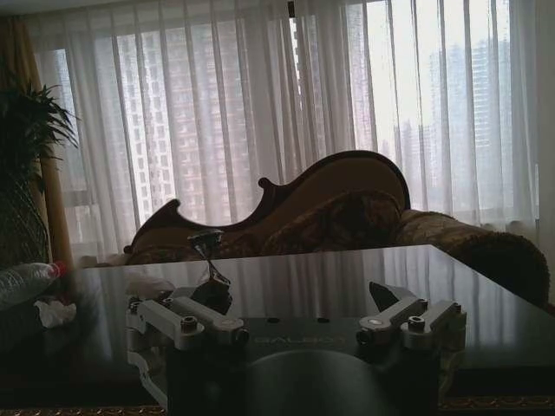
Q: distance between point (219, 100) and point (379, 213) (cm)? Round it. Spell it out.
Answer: one hundred fifty-four centimetres
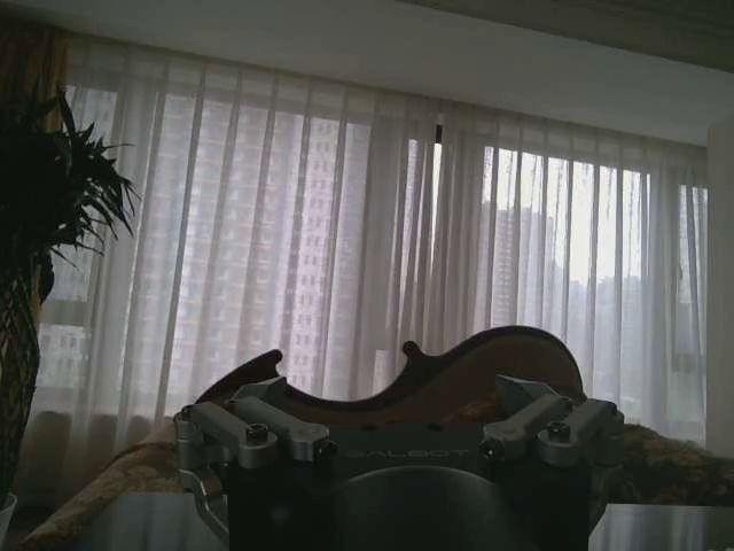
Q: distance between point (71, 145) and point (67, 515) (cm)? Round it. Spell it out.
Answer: one hundred twenty-three centimetres
